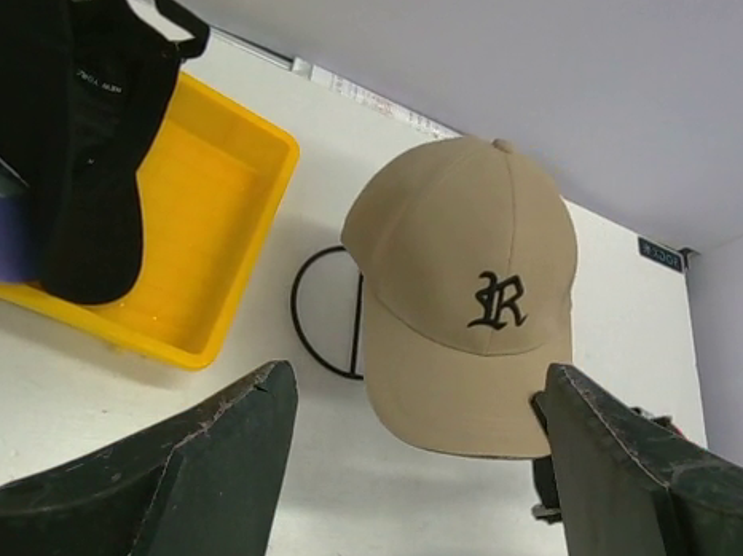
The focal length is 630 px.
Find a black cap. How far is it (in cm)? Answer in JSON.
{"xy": [64, 78], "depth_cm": 39.6}
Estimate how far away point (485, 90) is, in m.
0.761
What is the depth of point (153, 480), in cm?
8.0
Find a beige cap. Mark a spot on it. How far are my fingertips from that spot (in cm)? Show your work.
Where the fingertips would meet: at (418, 377), depth ≈ 14.9 cm
Beige cap: at (458, 236), depth ≈ 43.1 cm
Ahead = object depth − fingertip depth = 43.1 − 14.9 = 28.2 cm
Right of the fingertips ≈ 1.7 cm
Down from the fingertips ≈ -6.5 cm
Total distance = √(ahead² + right² + down²) = √(28.2² + 1.7² + (-6.5)²) = 29.0 cm
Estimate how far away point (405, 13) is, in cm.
66.3
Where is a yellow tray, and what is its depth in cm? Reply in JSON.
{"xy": [214, 177], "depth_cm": 60.0}
